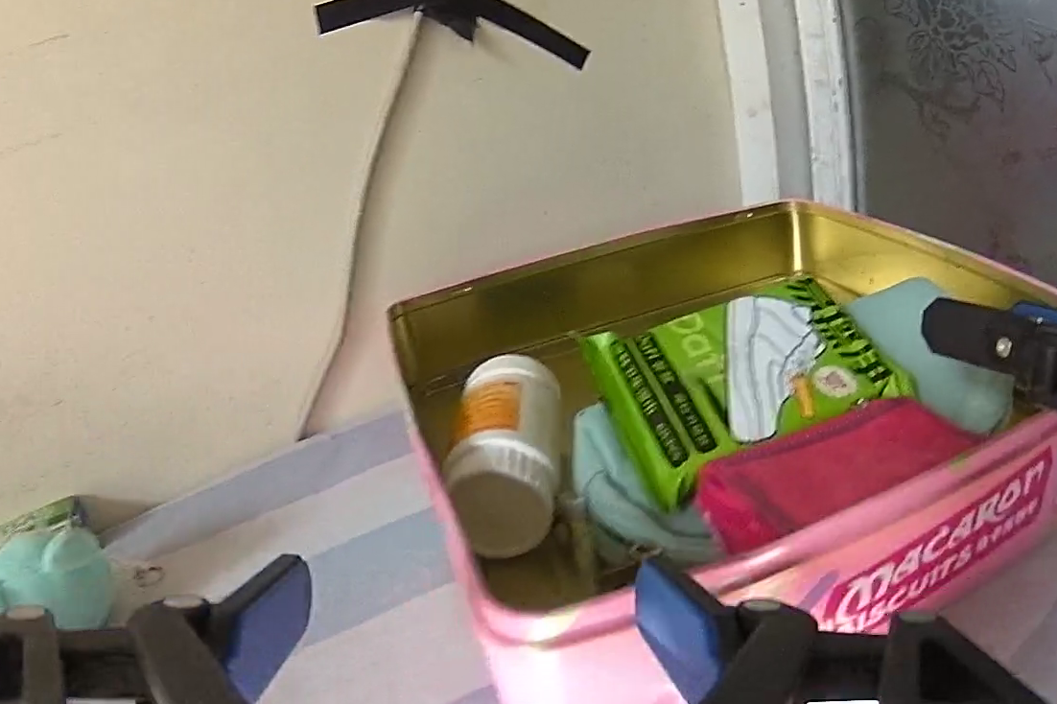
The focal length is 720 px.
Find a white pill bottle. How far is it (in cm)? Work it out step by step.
Pixel: (504, 457)
Edges: (452, 443), (564, 471)
Span in the image = √((564 − 452)² + (471 − 443)²) = 115 px
Physical span ≈ 4.8 cm
Distance from the camera = focal length × physical span ÷ span in the image = 720 × 4.8 ÷ 115 = 30.1 cm
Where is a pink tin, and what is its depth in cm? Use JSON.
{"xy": [853, 552], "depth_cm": 18.0}
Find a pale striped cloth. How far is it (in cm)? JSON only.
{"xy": [354, 476], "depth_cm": 40.0}
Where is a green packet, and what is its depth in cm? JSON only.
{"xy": [737, 380], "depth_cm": 27.9}
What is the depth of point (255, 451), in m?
0.450
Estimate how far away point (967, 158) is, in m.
0.421
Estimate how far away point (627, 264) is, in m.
0.459
